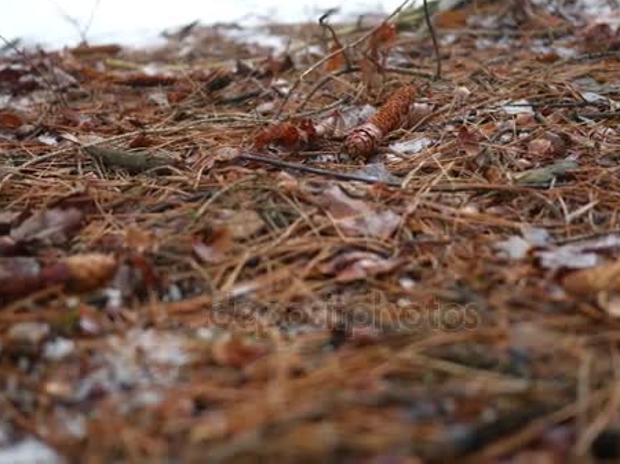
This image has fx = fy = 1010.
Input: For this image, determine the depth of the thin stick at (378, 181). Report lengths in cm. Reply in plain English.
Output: It's roughly 63.9 centimetres from the lens.
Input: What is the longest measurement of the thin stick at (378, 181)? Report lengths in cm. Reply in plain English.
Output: Approximately 18.5 centimetres.
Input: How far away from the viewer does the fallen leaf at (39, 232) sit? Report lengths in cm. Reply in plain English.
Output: Close to 57.7 centimetres.
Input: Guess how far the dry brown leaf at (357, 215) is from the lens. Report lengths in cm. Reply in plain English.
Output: 59.7 centimetres from the camera.
